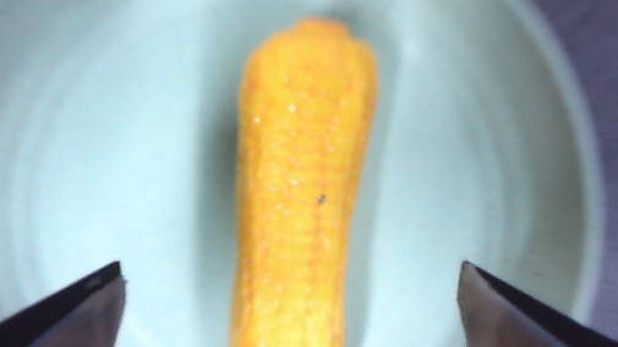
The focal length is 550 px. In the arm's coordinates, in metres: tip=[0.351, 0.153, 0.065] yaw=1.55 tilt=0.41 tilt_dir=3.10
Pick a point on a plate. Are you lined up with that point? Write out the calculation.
Plate: pixel (70, 149)
Going straight down, the gripper lands at: (292, 265)
Gap right in the image ≈ -0.074 m
Gap up in the image ≈ 0.033 m
Image right, in the arm's axes = (cos(yaw), sin(yaw)) = (cos(1.55), sin(1.55)) = (0.021, 1.000)
Image up, in the arm's axes = (-sin(yaw), cos(yaw)) = (-1.000, 0.021)
Move = gap right · image right + gap up · image up = -0.074 · (0.021, 1.000) + 0.033 · (-1.000, 0.021) = (-0.035, -0.073) m
Goal = tip + move = (0.351, 0.153) + (-0.035, -0.073) = (0.316, 0.080) m
Distance to move = √((-0.035)² + (-0.073)²) = 0.081 m
Lined up (within 0.02 m)? 0.081 ≥ 0.02, so no
